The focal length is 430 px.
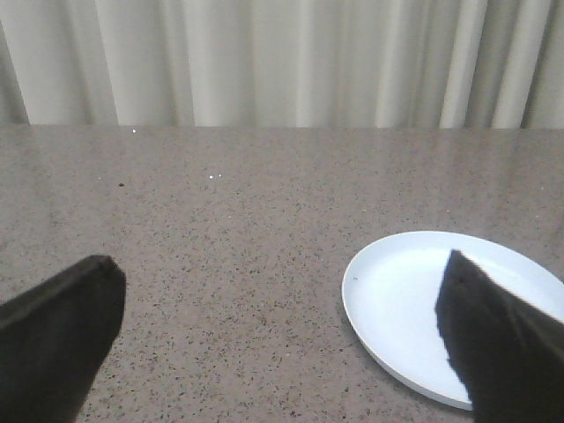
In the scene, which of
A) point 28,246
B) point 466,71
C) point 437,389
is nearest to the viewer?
point 437,389

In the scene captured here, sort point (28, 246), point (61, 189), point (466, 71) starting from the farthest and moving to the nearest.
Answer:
point (466, 71) > point (61, 189) > point (28, 246)

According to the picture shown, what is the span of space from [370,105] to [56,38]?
0.52 meters

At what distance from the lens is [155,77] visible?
728 mm

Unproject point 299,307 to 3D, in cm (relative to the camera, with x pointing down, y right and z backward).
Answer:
(9.8, 1.4, -36.7)

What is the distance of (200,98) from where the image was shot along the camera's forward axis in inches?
28.40

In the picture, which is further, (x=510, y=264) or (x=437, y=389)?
(x=510, y=264)

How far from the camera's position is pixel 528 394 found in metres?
0.07

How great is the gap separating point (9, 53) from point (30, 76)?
0.170 ft

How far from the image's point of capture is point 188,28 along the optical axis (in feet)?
2.19

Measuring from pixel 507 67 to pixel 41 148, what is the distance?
73.1 centimetres

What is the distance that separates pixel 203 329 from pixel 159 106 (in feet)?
1.65

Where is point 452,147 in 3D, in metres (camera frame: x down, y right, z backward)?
(-0.066, 0.253, -0.648)

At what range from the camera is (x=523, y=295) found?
377 mm

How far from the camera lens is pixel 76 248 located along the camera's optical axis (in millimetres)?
445

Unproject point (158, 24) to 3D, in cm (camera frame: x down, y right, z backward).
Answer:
(-26.6, -19.7, -68.9)

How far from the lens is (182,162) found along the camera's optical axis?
620 millimetres

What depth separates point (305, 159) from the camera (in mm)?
622

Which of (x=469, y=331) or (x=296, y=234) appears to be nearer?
(x=469, y=331)

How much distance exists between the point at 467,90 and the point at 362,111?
0.540 ft

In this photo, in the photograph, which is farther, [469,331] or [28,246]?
[28,246]

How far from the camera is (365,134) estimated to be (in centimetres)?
70.2

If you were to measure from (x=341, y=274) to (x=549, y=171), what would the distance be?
13.98 inches
